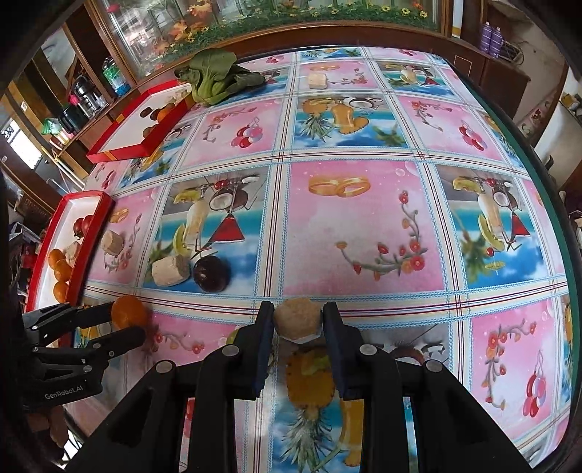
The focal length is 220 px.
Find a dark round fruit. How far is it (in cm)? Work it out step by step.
Position in the image: (211, 273)
Opposite edges: (211, 255), (211, 292)
Size in the image = 292 - 255 = 37 px
Real size: about 2.7 cm
Distance from the camera = focal length * real size / size in the image = 220 * 2.7 / 37 = 16.1 cm
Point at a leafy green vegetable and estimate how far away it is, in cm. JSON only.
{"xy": [215, 78], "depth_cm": 26.2}
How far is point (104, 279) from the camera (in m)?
0.20
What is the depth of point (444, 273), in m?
0.14
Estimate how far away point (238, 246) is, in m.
0.18
